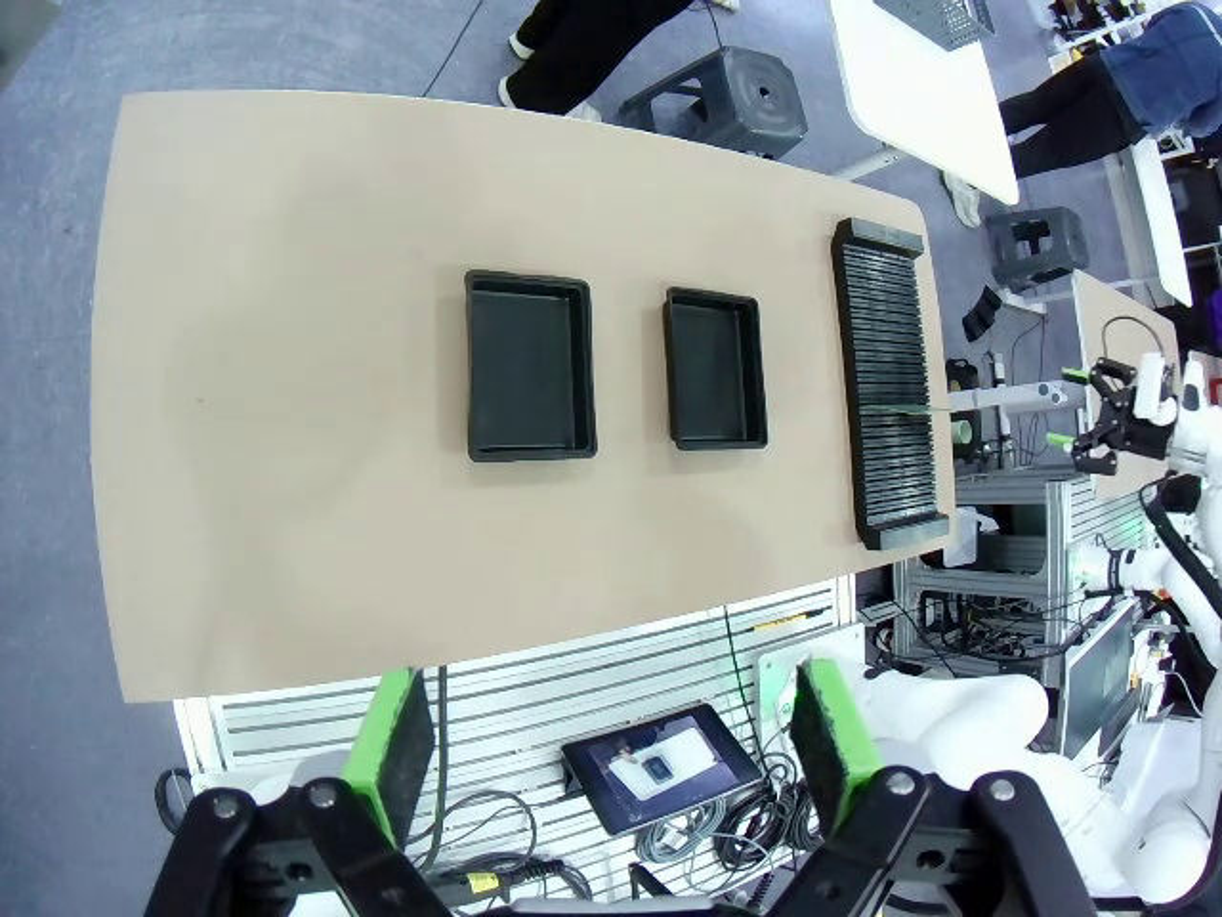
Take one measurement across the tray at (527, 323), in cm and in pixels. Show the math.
Actual size ≈ 12.8 cm
Edge pixels: (471, 367), (591, 365)
Size in pixels = √((591 - 471)² + (367 - 365)²) = 120 px
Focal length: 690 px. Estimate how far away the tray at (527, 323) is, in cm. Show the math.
Depth = focal length × actual size / size in pixels = 690 × 12.8 / 120 = 73.6 cm
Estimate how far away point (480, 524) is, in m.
0.685
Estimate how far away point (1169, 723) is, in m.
1.536
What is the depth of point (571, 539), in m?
0.735
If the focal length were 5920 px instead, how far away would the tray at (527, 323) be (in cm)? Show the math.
Depth = focal length × actual size / size in pixels = 5920 × 12.8 / 120 = 631.5 cm
